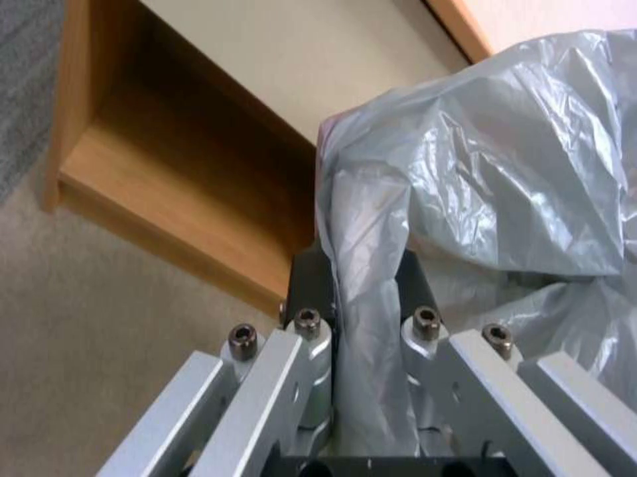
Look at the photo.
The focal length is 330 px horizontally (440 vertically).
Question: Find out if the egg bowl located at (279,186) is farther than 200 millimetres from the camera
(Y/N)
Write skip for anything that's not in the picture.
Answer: skip

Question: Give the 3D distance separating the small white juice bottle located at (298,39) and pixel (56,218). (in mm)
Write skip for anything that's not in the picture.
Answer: skip

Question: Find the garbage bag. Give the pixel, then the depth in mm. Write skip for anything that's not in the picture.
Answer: (477,171), 128 millimetres

